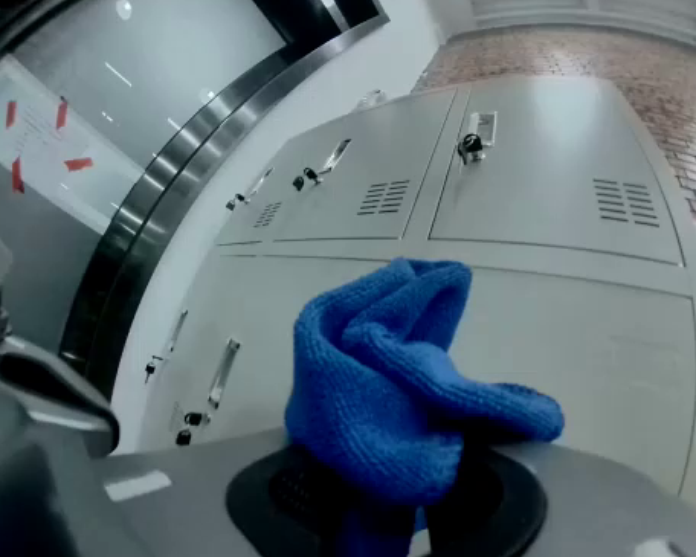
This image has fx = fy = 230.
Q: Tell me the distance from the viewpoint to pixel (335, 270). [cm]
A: Along the camera's viewing axis, pixel (335, 270) is 29.0 cm out.
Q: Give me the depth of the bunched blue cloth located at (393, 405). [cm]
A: The depth of the bunched blue cloth located at (393, 405) is 5.9 cm.
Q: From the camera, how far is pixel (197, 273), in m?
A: The camera sees pixel (197, 273) at a depth of 0.599 m.
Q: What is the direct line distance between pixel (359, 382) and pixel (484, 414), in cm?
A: The 3D distance between pixel (359, 382) and pixel (484, 414) comes to 4.1 cm.
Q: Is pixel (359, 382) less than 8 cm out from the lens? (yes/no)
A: yes
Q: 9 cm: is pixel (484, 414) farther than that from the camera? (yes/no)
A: no
